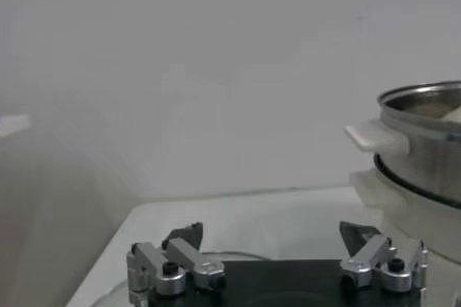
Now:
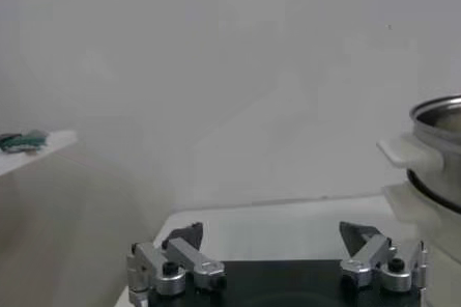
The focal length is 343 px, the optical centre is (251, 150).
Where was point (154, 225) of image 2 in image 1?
[118, 217]
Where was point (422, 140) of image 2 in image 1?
[388, 125]
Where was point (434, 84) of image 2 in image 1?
[400, 75]
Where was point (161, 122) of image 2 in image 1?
[124, 109]
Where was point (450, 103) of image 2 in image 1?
[415, 92]
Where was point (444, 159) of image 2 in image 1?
[410, 142]
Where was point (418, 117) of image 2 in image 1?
[385, 103]
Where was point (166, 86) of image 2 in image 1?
[129, 71]
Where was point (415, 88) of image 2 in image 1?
[383, 79]
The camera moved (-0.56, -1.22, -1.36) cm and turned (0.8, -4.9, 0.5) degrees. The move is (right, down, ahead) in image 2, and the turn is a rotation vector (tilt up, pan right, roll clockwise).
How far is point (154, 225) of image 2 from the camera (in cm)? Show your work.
In image 1: (118, 217)
Lens distortion: small
Corrected for the turn = (118, 217) rotated by (-0.8, 4.9, -0.5) degrees = (151, 221)
Parallax in y = 221 − 225 = -4 px, too small to triangulate
Depth by eye ≈ 74.9 cm
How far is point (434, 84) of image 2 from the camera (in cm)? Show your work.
In image 1: (400, 75)
Lens distortion: small
Corrected for the turn = (400, 75) rotated by (-0.8, 4.9, -0.5) degrees = (435, 75)
Parallax in y = 75 − 84 = -9 px, too small to triangulate
Depth by eye ≈ 62.9 cm
